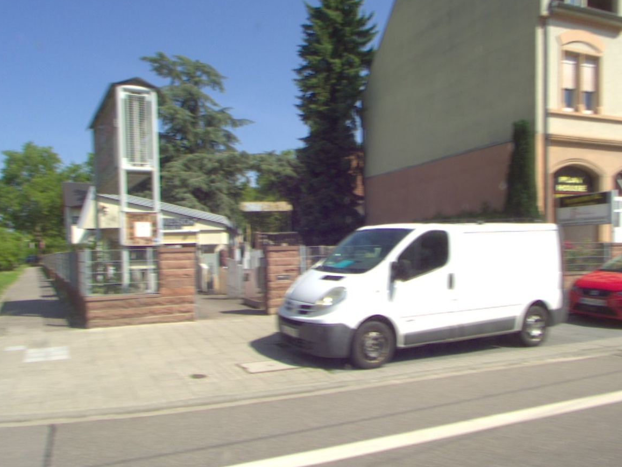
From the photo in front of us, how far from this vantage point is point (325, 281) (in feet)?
24.0

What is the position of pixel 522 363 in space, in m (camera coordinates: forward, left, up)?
(7.25, -2.92, -1.73)

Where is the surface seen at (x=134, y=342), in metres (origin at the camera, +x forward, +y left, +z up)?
(8.11, 2.76, -1.64)

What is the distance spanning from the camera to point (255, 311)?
37.1ft

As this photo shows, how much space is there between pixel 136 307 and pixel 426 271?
5.46 m

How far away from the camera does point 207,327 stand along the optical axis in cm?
940

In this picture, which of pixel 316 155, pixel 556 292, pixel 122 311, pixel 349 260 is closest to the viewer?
pixel 349 260

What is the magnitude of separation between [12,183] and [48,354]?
82.8 metres

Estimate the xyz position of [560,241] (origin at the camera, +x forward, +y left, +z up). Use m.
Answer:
(8.73, -4.09, -0.14)

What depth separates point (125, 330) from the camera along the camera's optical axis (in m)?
8.93

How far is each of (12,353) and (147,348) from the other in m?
1.82

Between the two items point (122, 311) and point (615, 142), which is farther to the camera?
point (615, 142)

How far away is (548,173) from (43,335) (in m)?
17.0

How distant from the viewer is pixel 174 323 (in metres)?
9.64

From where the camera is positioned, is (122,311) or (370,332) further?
(122,311)

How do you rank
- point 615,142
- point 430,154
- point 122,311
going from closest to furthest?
point 122,311
point 615,142
point 430,154

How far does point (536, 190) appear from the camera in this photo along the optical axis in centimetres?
1838

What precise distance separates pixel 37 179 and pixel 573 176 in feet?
252

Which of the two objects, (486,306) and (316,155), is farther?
(316,155)

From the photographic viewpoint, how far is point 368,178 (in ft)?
98.0

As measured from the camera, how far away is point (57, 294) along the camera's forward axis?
15731 millimetres

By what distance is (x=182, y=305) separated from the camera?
33.8ft

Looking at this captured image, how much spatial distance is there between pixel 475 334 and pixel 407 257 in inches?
62.9
